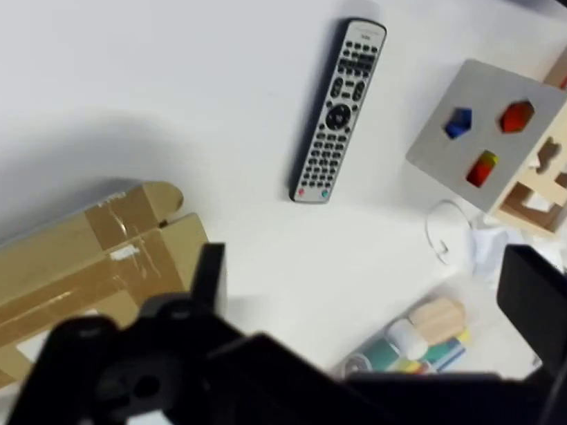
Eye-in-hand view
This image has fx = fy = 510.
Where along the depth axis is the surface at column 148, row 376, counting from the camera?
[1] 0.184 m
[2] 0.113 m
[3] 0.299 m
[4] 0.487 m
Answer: 2
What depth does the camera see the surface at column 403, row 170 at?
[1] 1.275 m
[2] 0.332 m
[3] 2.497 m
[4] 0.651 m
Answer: 4
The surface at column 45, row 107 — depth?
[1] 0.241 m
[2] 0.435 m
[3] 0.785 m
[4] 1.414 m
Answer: 2
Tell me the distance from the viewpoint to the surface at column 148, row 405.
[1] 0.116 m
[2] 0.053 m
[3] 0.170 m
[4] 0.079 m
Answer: 1
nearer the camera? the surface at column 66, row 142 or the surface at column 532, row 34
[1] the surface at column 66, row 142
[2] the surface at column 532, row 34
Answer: 1
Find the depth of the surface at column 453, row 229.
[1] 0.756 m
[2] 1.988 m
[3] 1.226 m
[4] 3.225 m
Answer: 1
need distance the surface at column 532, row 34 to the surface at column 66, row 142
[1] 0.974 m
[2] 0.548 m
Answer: 2
